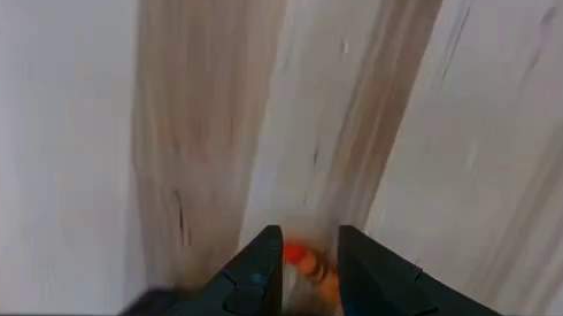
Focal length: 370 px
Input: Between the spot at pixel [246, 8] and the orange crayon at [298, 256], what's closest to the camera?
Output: spot at pixel [246, 8]
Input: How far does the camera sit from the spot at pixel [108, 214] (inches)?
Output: 5.5
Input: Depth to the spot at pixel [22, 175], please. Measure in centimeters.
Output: 13.7
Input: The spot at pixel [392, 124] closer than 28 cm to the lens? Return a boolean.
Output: true
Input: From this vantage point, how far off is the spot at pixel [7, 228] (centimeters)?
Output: 14.5
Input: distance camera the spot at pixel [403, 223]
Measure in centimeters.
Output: 13.3
